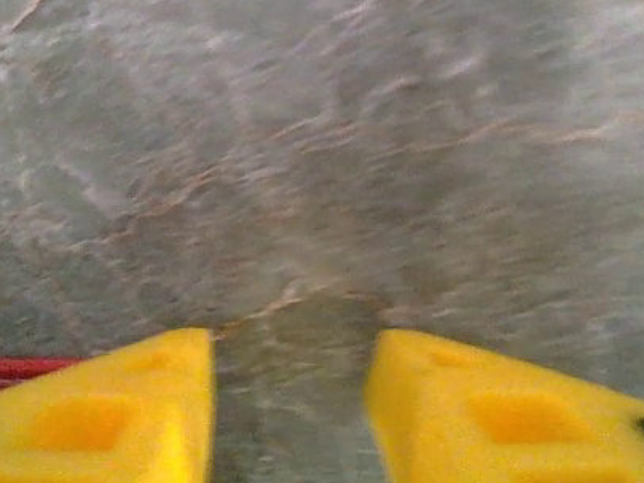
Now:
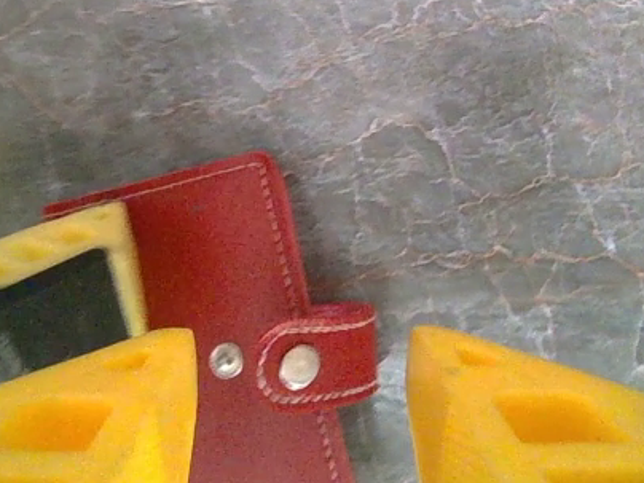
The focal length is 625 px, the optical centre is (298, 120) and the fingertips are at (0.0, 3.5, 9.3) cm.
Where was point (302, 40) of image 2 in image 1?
[165, 135]
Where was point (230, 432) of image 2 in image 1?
out of view
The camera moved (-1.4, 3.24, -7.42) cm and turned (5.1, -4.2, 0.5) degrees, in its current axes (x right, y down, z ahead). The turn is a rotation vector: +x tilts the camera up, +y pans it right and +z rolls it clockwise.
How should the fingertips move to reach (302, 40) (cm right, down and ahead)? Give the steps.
Match in image 1: (165, 135)
Lens distortion: small
With the camera's turn undone = (165, 135) rotated by (-5.1, 4.2, -0.5) degrees = (212, 191)
Disparity in y = 191 - 40 = 151 px
Pixels from centre = 191 - 120 = 71 px
Depth = (focal length × move down - pixels from centre × move ahead) / disparity = (625 × 3.24 - 71 × (-7.42)) / 151 = (2025 - (-526.82)) / 151 = 2551.82 / 151 = 16.9 cm
Right of the camera = (x - centre x) × depth / focal length = (302 - 298) × 16.9 / 625 = 0.1 cm
Down from the camera = (y - centre y) × depth / focal length = (40 - 120) × 16.9 / 625 = -2.2 cm
From the fingertips = (right, down, depth) - fingertips = (0.1, -2.2, 16.9) - (0.0, 3.5, 9.3) = (0.1, -5.7, 7.6) cm
Between the fingers? no
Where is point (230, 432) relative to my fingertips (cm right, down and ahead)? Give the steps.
Match in image 1: out of view, so can't triangulate
Depth ≈ 17.1 cm
Right of the camera = (x - centre x) × depth / focal length = (230 - 298) × 17.1 / 625 = -1.9 cm
Down from the camera = (y - centre y) × depth / focal length = (432 - 120) × 17.1 / 625 = 8.5 cm
From the fingertips = (right, down, depth) - fingertips = (-1.9, 8.5, 17.1) - (0.0, 3.5, 9.3) = (-1.9, 5.0, 7.8) cm
Between the fingers? no
